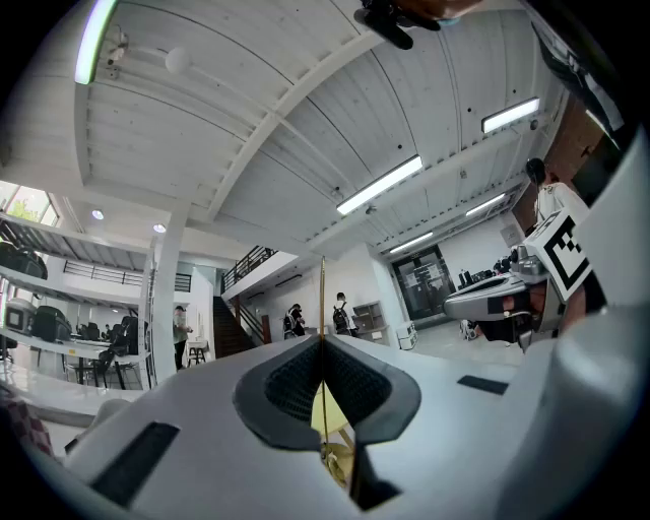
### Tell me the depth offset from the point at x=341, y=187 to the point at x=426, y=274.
Approx. 2.88 m.

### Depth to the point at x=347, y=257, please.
Approx. 4.19 m.

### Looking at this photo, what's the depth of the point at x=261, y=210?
Approx. 2.25 m.

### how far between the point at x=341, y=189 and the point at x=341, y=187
Approx. 0.04 m.

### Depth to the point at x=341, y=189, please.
Approx. 2.17 m.

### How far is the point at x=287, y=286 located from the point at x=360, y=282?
Approx. 2.73 m.

